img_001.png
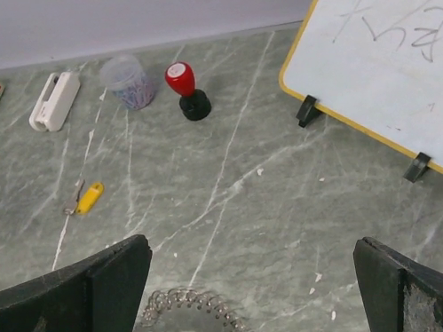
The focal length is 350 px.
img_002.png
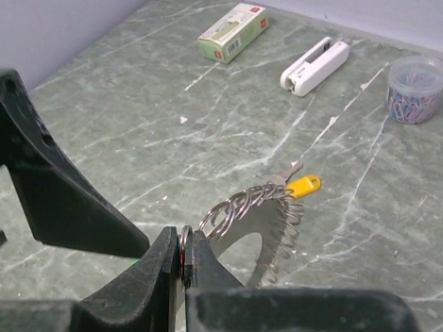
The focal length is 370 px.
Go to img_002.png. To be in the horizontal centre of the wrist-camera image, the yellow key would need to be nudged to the left.
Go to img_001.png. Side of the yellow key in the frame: left.
